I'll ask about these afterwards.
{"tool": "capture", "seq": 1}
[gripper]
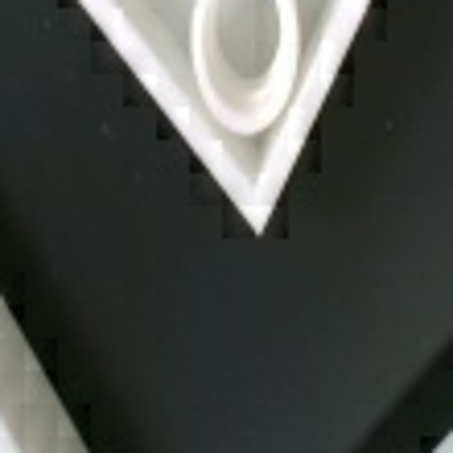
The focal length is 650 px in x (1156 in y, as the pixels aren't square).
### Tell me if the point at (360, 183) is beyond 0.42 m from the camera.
Nope.

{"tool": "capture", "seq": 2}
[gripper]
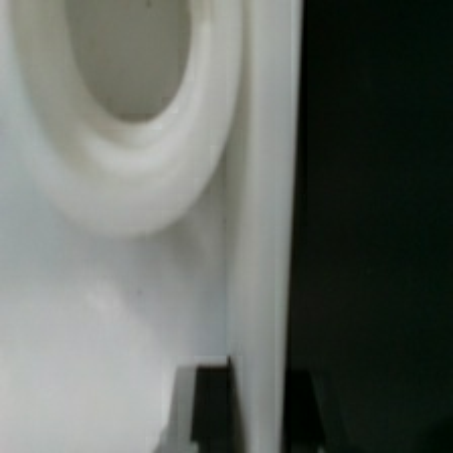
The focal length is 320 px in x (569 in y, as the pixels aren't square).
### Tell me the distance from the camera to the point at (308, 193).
0.094 m.

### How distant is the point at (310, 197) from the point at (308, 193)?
0.001 m.

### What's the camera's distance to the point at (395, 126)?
0.096 m.

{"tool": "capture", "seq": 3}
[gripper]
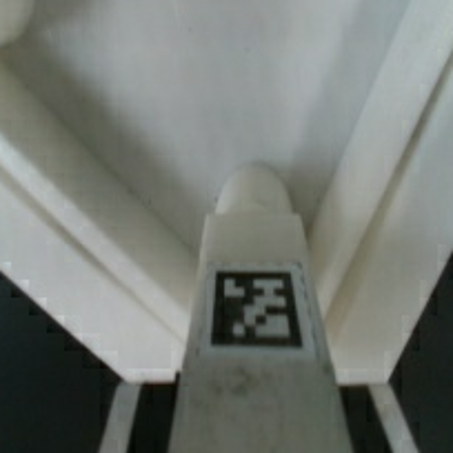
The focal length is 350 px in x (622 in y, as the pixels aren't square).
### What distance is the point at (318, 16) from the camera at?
0.123 m.

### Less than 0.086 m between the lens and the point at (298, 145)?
Nope.

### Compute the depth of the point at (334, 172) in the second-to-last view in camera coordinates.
0.094 m.

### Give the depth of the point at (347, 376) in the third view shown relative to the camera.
0.124 m.

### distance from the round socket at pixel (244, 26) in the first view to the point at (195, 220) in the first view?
0.045 m.

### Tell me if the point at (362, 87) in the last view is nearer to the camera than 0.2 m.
Yep.

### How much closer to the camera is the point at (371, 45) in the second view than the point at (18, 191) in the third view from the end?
0.151 m.

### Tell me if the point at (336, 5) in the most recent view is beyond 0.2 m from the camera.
Nope.

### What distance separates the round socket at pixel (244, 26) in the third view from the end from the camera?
0.218 m.

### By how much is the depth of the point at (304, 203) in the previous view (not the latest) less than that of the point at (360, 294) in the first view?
0.145 m.

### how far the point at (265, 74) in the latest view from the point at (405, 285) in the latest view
0.063 m.

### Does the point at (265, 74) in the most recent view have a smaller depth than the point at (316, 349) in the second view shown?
Nope.

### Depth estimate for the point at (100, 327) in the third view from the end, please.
0.248 m.

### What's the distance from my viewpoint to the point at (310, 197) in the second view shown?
0.094 m.

